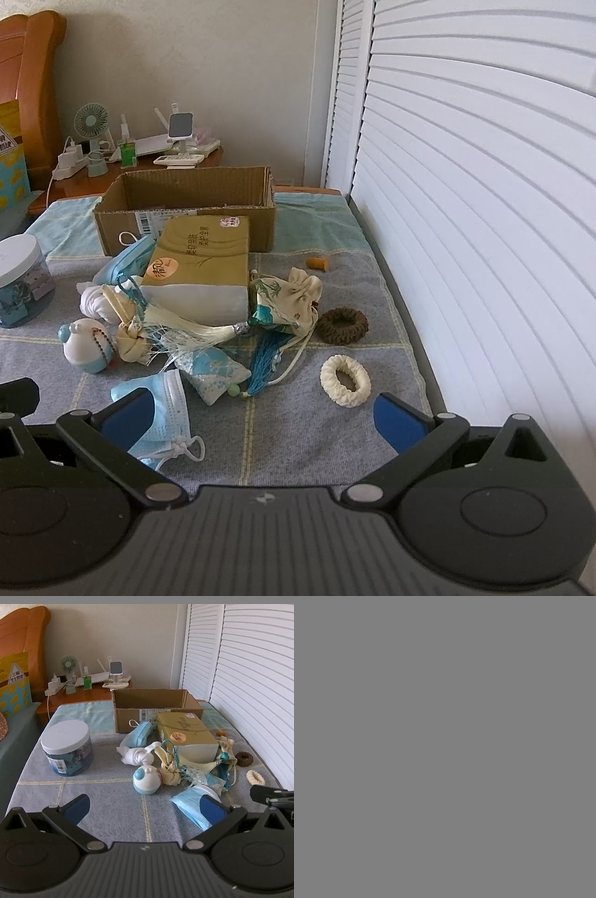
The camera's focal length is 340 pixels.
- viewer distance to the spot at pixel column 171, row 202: 0.489 meters
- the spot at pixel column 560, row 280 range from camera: 0.160 meters
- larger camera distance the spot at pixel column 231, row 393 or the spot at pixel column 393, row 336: the spot at pixel column 393, row 336
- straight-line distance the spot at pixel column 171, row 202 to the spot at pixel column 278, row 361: 0.333 meters
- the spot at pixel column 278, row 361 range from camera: 0.295 meters
